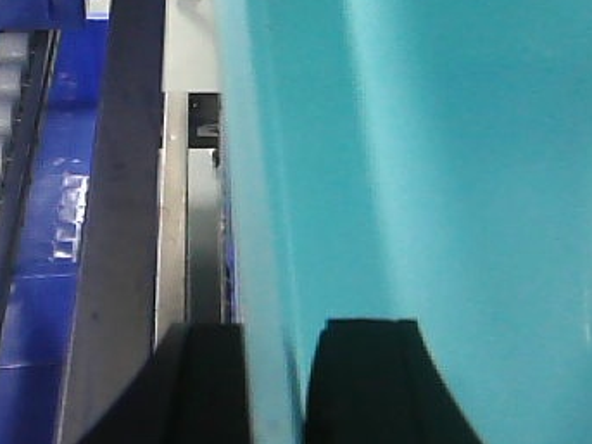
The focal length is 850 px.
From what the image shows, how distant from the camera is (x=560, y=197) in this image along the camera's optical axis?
20.7cm

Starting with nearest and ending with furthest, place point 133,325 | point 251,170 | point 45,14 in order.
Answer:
1. point 251,170
2. point 133,325
3. point 45,14

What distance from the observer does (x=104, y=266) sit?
0.401 m

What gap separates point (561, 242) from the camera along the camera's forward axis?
0.673ft

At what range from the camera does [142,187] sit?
1.426ft

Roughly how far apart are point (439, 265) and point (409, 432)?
0.119m

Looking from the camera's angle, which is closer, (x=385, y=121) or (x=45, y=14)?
(x=385, y=121)

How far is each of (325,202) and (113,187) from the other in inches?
9.12

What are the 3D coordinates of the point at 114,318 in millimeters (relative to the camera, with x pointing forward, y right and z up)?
(386, -81, -43)

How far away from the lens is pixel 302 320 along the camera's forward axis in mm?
217

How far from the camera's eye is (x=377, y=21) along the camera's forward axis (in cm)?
22.3

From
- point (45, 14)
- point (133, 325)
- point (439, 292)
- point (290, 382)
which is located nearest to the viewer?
point (290, 382)

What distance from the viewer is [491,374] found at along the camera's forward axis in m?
0.205

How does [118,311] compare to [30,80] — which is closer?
[118,311]

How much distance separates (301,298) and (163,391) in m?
0.122

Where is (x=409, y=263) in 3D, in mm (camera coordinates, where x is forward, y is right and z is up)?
(211, 28, -10)

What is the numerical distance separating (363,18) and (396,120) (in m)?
0.030

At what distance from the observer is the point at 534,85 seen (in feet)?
0.697

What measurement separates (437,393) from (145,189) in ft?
1.147

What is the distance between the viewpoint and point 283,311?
0.102m

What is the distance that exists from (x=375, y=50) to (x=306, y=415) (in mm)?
143

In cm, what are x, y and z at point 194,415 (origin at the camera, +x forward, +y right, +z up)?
(9.5, -1.1, -2.1)

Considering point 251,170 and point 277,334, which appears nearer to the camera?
point 277,334
